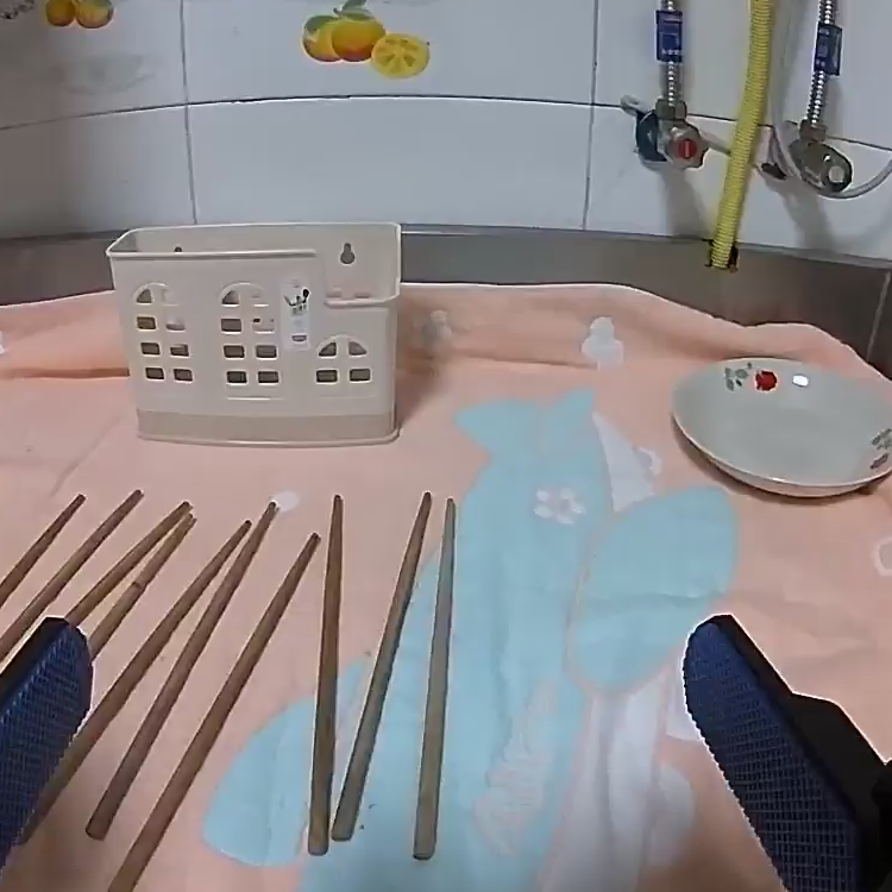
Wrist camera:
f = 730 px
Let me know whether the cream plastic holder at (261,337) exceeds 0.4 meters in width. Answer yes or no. no
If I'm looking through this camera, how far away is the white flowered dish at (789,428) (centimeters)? Roughly 50.5 centimeters.
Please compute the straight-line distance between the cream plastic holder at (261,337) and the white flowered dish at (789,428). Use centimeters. Roughly 40.0 centimeters in a straight line.
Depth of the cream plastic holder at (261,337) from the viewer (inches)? The depth is 18.7 inches.
